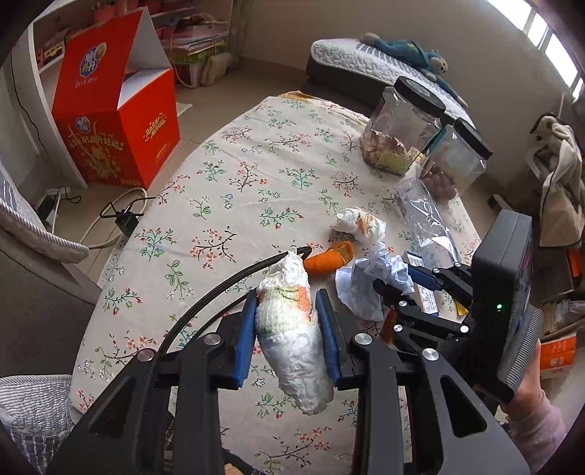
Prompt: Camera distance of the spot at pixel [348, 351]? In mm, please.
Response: around 74 millimetres

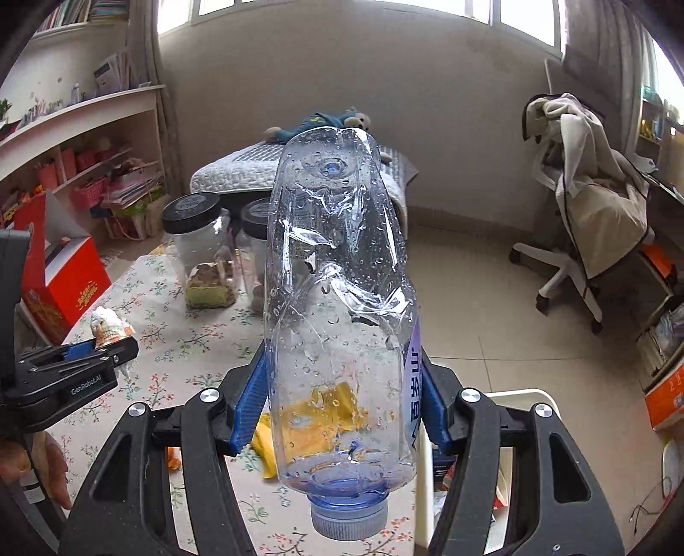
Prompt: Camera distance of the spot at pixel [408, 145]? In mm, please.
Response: around 1017 millimetres

